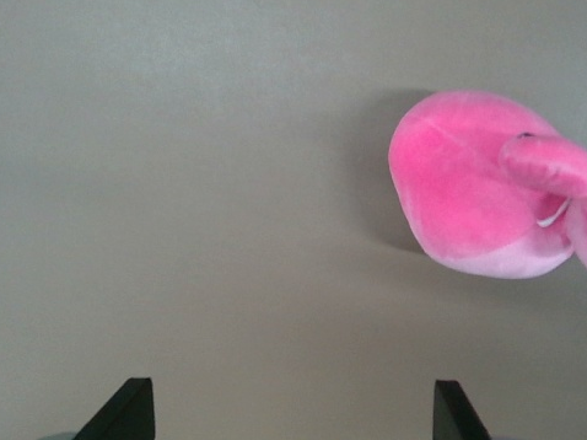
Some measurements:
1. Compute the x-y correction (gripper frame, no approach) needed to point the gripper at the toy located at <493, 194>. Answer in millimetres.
right: 128 and up: 72
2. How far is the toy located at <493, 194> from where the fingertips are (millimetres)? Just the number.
229
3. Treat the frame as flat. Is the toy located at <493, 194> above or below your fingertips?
above
